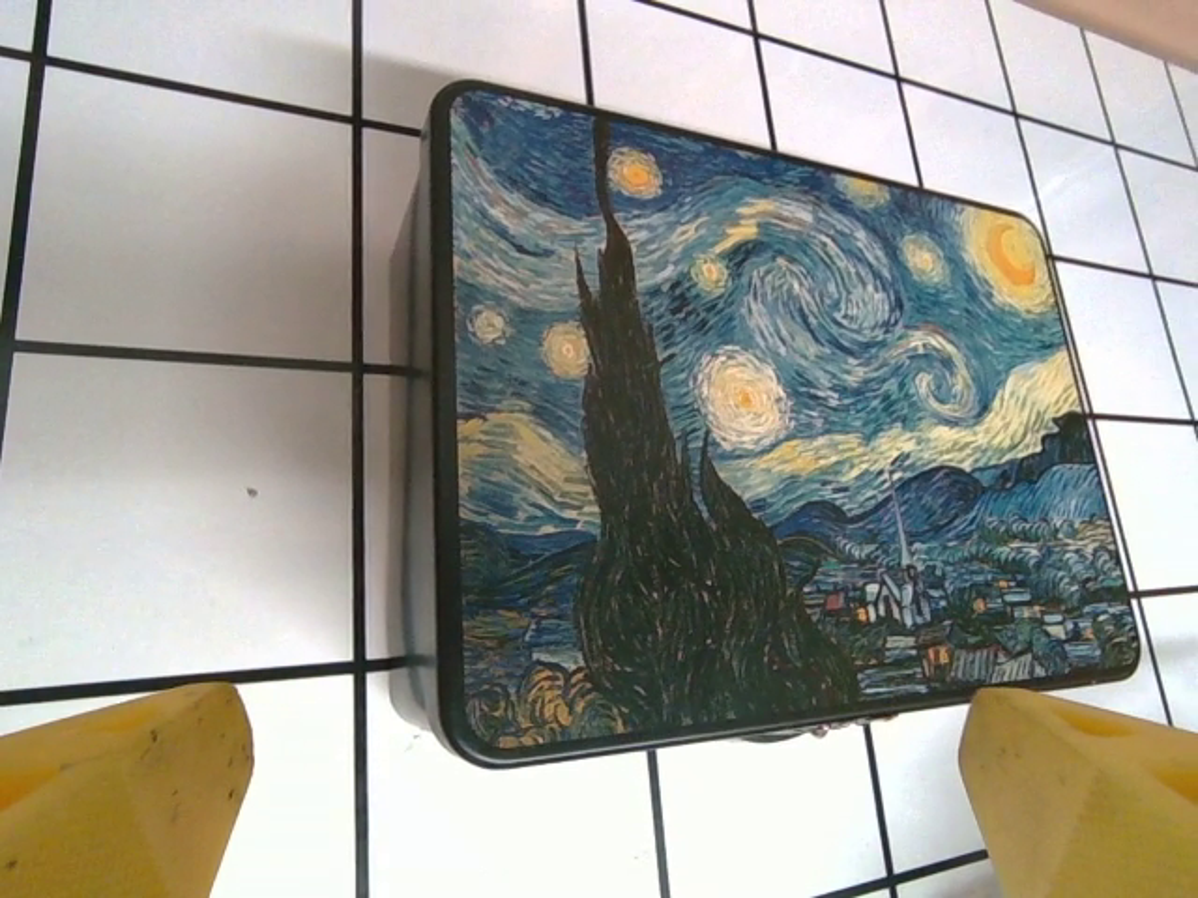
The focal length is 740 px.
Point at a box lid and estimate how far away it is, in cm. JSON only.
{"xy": [749, 412], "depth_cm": 21.0}
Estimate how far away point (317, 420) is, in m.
0.246
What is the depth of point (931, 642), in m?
0.216
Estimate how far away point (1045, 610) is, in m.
0.238
